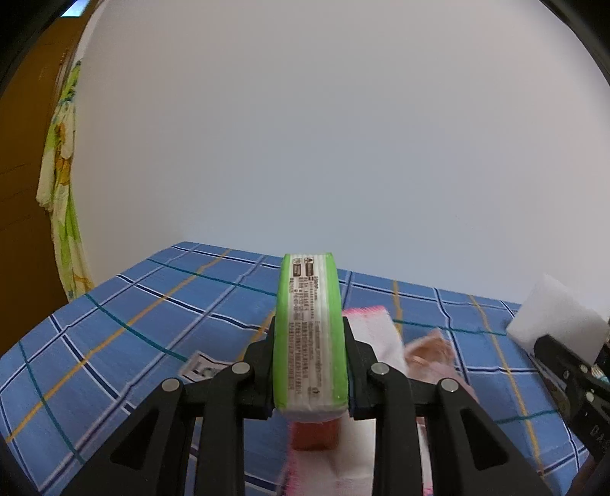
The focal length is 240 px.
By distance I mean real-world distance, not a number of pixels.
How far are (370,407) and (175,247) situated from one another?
49.1 cm

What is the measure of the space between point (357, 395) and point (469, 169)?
1.289ft

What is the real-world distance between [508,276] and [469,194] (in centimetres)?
18.7

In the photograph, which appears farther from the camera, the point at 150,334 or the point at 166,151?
the point at 166,151

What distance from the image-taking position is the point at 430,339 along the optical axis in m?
0.238

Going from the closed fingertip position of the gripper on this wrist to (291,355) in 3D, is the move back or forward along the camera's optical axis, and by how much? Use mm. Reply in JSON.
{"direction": "back", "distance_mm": 56}

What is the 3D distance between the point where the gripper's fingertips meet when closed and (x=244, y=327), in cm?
14.6

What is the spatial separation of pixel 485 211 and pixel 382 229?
195mm

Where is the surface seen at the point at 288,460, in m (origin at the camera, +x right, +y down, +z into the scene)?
(-0.013, 0.138, 0.121)

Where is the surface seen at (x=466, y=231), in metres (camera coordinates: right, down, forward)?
(0.274, -0.054, 0.335)

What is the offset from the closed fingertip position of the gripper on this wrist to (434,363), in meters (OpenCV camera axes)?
(0.117, 0.058, 0.048)

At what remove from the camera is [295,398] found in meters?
0.066

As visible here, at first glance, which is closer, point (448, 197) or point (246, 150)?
point (448, 197)

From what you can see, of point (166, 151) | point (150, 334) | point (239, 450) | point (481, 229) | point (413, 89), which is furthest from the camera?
point (166, 151)

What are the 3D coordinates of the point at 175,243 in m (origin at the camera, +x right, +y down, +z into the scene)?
(-0.313, -0.045, 0.498)

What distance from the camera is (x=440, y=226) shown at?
1.135 ft

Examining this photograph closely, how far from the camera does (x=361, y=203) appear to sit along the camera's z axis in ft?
1.208

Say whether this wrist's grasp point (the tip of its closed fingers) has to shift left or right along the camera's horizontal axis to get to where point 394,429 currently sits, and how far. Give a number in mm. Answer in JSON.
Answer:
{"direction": "right", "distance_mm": 23}

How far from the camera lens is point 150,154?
431 mm

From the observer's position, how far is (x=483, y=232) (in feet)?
1.069

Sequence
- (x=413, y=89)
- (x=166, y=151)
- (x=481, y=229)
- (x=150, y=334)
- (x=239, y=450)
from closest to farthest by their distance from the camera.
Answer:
(x=239, y=450)
(x=150, y=334)
(x=413, y=89)
(x=481, y=229)
(x=166, y=151)

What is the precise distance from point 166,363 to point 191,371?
0.099 ft

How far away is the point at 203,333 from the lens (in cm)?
23.4

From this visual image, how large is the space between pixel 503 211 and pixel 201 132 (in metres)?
0.589

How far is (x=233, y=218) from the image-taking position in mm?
435

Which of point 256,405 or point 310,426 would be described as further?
point 310,426

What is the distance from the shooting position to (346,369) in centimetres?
7.4
